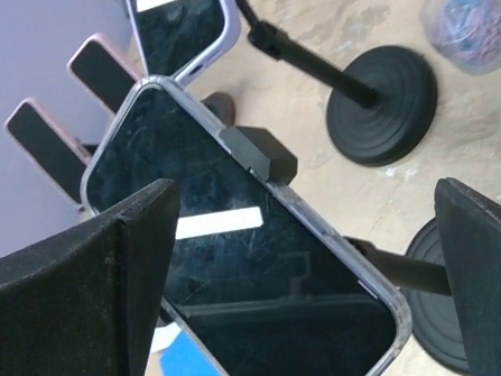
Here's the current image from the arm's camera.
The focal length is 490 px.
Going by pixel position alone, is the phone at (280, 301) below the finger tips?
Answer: yes
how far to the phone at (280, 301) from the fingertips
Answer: 0.053 m
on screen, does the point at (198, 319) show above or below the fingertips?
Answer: below
